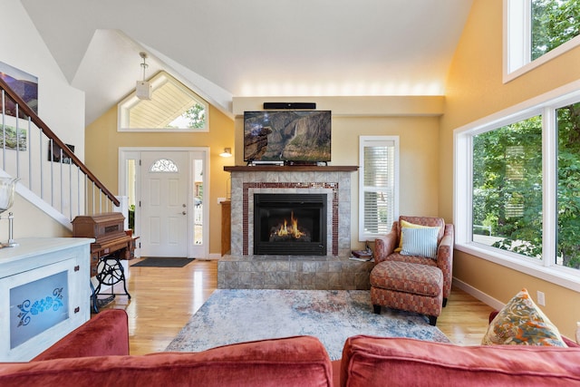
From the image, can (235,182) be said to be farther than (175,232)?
No

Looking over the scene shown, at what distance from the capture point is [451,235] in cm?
320

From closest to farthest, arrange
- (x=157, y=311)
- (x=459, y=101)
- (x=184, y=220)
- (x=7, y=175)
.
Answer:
(x=7, y=175)
(x=157, y=311)
(x=459, y=101)
(x=184, y=220)

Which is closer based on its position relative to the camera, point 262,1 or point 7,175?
point 7,175

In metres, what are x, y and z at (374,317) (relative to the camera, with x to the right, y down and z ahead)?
(0.83, 1.21, 2.60)

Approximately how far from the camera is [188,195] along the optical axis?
4.86m

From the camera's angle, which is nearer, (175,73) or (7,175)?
(7,175)

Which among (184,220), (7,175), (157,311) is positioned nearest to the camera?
(7,175)

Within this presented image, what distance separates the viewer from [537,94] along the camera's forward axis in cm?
229

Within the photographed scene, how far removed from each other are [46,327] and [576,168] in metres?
4.19

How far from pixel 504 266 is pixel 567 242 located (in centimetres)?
57

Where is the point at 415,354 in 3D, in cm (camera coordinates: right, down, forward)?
(28, 36, 59)

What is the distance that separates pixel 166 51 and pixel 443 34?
364cm

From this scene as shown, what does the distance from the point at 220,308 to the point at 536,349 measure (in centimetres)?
265

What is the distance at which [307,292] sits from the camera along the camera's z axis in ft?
10.7

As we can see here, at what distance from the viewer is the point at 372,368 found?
22.9 inches

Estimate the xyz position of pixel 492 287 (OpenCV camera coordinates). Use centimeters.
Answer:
(216, 101, 283)

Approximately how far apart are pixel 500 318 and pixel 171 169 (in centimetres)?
498

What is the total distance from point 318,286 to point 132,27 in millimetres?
4072

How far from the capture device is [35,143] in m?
3.26

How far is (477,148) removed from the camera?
131 inches

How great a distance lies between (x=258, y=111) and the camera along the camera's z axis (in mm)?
3719

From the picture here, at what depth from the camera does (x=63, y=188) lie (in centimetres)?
344
